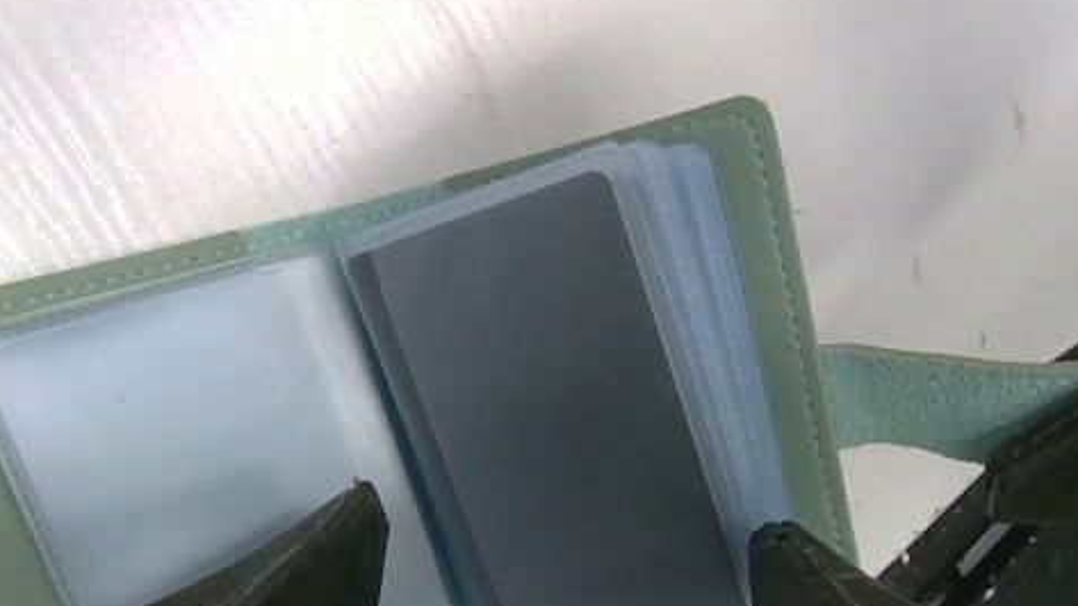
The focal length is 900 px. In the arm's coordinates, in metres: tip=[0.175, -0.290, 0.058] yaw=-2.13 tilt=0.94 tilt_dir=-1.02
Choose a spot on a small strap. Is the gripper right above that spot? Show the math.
Small strap: at (956, 408)
Going straight down, the gripper lands at: (528, 532)
Gap right in the image: about 0.049 m
Gap up in the image: about 0.023 m
Image right, in the arm's axes = (cos(yaw), sin(yaw)) = (cos(-2.13), sin(-2.13)) = (-0.531, -0.848)
Image up, in the arm's axes = (-sin(yaw), cos(yaw)) = (0.848, -0.531)
Move = gap right * image right + gap up * image up = 0.049 * (-0.531, -0.848) + 0.023 * (0.848, -0.531) = (-0.007, -0.054) m
Target = tip + move = (0.175, -0.290) + (-0.007, -0.054) = (0.168, -0.344) m
Length of the move = sqrt((-0.007)^2 + (-0.054)^2) = 0.054 m
Lined up (within 0.02 m)? 0.054 >= 0.02, so no
